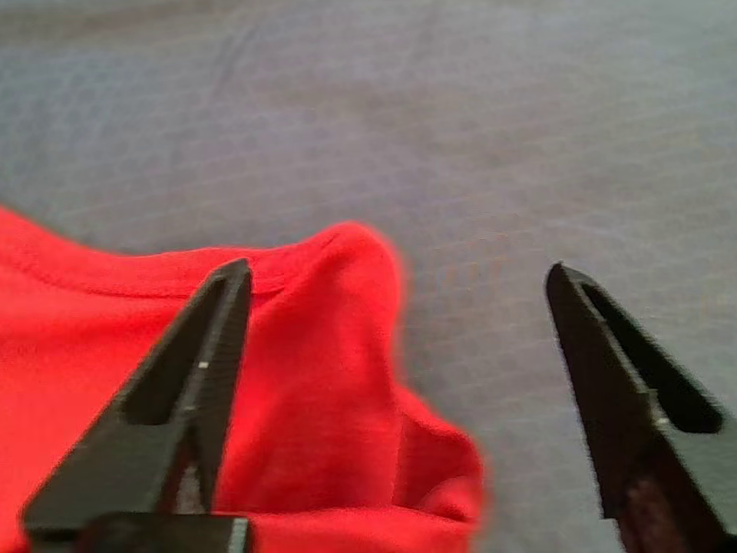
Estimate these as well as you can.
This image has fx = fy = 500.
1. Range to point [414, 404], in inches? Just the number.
6.1
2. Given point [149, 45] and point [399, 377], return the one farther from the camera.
point [149, 45]
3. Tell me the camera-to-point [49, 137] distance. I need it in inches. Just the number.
6.7
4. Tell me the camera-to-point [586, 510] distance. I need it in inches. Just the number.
5.9
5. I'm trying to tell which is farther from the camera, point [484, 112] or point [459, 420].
point [484, 112]
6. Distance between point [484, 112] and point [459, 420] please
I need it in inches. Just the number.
4.5
